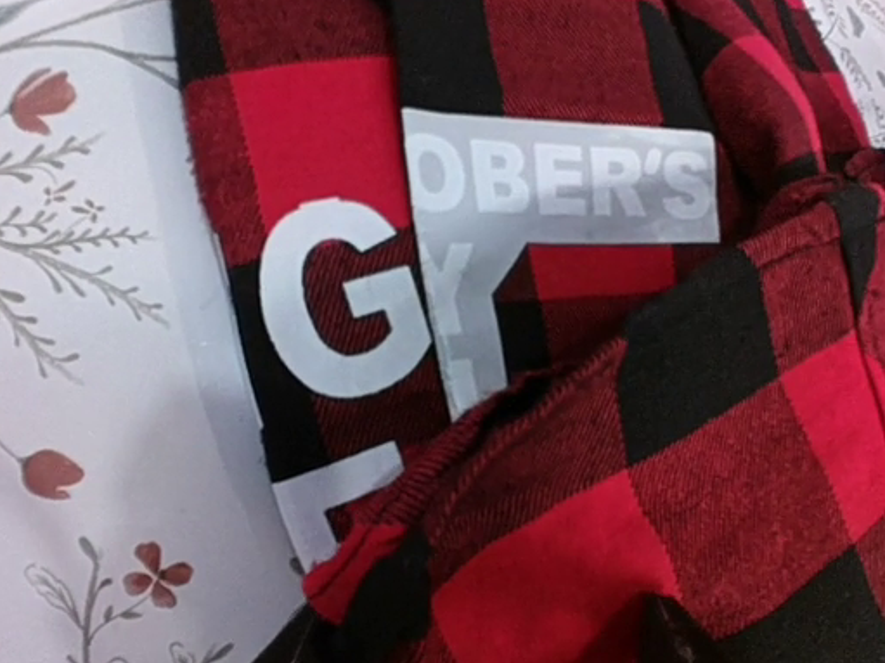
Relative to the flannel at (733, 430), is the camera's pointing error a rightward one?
no
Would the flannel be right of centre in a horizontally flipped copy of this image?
no
